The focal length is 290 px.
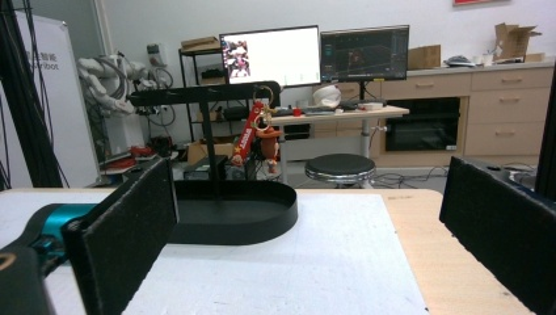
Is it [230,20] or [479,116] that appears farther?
[230,20]

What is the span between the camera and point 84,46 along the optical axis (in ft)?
10.12

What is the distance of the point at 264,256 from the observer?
1.076 ft

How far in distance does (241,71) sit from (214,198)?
1430mm

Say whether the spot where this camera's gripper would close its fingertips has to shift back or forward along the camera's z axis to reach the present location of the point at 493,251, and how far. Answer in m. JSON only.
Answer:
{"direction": "back", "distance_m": 0.040}

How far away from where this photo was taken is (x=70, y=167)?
2147 millimetres

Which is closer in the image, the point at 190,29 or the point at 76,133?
the point at 76,133

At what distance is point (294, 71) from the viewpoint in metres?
1.80

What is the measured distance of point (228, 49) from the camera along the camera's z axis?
68.86 inches

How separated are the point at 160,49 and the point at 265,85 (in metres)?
3.37

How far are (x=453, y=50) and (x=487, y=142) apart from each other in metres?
0.97

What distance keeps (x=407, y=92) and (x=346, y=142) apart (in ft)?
2.79

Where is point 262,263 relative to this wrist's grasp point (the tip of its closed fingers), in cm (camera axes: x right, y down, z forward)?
(-2.6, 11.2, 20.5)

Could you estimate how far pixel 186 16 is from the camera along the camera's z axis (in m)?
3.13

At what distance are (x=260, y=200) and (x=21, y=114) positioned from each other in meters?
1.34

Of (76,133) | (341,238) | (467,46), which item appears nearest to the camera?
(341,238)

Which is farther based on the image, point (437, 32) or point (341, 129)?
point (437, 32)

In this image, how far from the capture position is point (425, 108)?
2.45 m

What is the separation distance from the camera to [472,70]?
2.25 metres

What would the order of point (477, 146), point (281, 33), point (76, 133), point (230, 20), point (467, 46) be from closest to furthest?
point (281, 33) < point (76, 133) < point (477, 146) < point (467, 46) < point (230, 20)

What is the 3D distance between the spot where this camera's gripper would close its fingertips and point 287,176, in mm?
2058

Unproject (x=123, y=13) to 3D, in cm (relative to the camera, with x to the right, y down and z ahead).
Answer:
(-178.8, -165.4, 327.1)

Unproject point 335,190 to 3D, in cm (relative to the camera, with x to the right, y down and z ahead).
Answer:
(10.0, 6.0, 50.3)

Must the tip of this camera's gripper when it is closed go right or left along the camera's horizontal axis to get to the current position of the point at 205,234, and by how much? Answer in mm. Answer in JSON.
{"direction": "left", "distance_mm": 101}

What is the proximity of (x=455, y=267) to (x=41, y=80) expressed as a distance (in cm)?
159.3

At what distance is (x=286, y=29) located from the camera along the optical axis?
5.699 feet

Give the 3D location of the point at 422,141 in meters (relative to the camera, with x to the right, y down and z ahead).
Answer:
(1.286, -0.139, 2.528)
